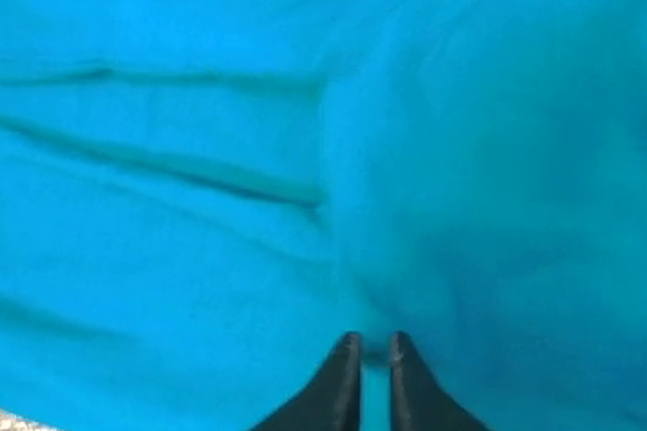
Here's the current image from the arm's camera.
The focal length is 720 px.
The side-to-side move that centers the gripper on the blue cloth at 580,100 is 1.9 in to the right.
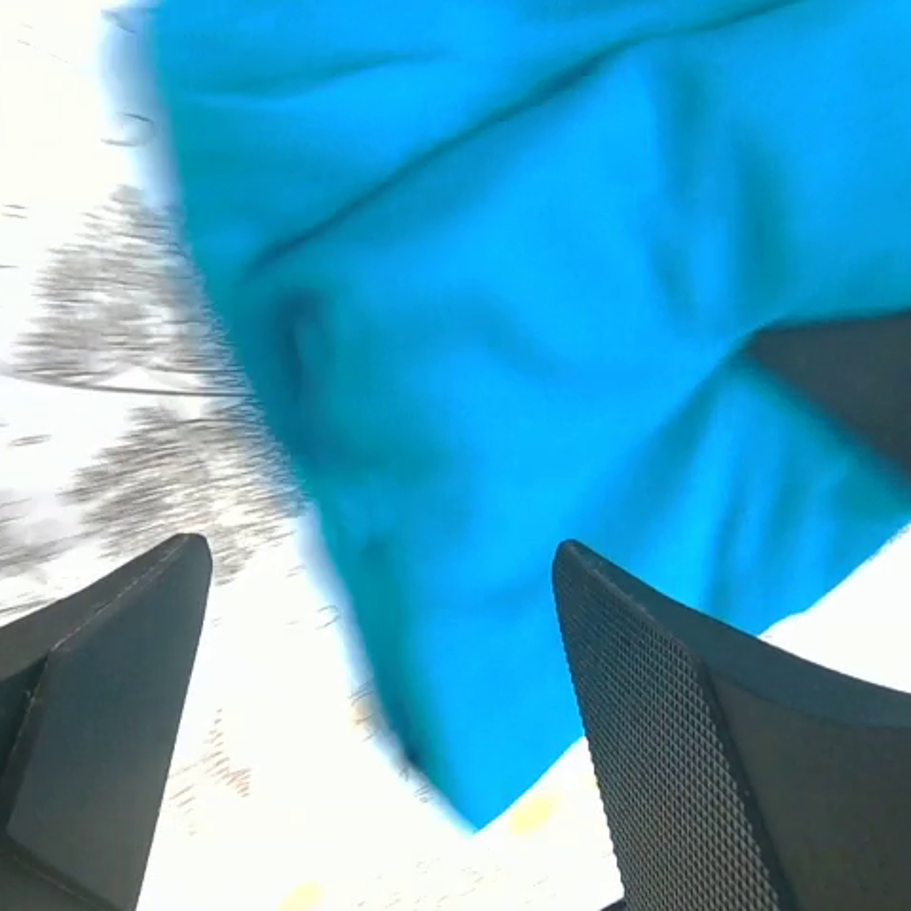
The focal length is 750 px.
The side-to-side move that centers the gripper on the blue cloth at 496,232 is 0.9 in to the right.
